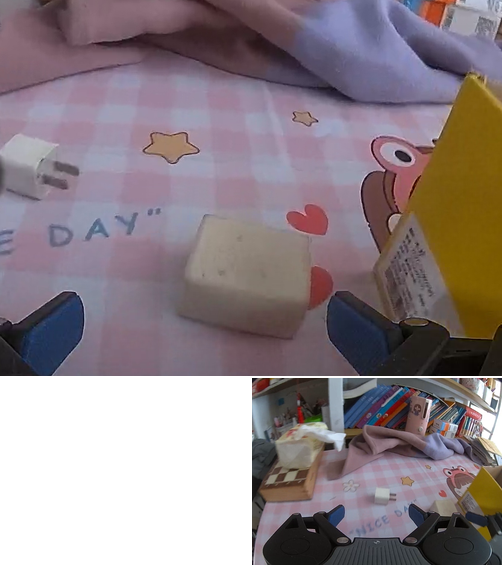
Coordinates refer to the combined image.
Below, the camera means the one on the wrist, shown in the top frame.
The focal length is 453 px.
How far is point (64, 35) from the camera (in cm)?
33.6
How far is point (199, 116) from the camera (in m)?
0.321
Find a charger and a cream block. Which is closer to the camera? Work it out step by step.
Charger: pixel (28, 166), depth: about 23.1 cm
Cream block: pixel (242, 278), depth: about 18.4 cm
Depths: 18.4 < 23.1
Answer: cream block
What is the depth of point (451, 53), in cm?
36.8
